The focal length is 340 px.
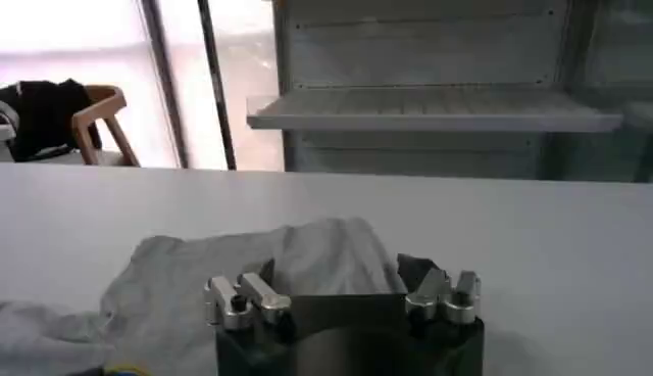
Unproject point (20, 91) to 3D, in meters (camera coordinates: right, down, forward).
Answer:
(-1.352, -0.449, 1.462)

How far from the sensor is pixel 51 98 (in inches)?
58.46

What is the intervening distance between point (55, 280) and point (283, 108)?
80.4cm

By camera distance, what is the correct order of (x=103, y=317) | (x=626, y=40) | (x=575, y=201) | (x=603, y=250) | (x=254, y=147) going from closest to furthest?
(x=103, y=317), (x=603, y=250), (x=575, y=201), (x=626, y=40), (x=254, y=147)

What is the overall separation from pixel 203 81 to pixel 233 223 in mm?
1504

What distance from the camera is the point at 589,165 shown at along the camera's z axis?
37.74 inches

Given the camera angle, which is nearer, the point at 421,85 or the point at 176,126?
the point at 421,85

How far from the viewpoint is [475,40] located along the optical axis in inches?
42.09

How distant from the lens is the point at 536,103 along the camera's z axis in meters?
0.861

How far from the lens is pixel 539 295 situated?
7.61 inches

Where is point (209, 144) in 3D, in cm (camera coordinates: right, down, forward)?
(-61.8, -25.5, 172.5)

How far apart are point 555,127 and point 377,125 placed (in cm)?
41.5

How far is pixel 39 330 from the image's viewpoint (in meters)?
0.190

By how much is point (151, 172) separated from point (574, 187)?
45.8 centimetres

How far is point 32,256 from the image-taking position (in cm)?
25.9

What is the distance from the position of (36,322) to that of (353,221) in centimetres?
21.2

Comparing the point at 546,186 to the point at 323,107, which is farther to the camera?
the point at 323,107

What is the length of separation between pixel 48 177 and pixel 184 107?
4.499ft

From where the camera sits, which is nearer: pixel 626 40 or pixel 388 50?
pixel 626 40

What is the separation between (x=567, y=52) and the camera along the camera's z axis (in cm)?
100.8

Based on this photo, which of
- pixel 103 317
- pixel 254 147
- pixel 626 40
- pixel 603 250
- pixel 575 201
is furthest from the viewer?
pixel 254 147

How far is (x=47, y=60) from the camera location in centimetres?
175.4

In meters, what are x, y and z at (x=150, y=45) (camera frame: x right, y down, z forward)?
(-0.841, -0.694, 1.563)
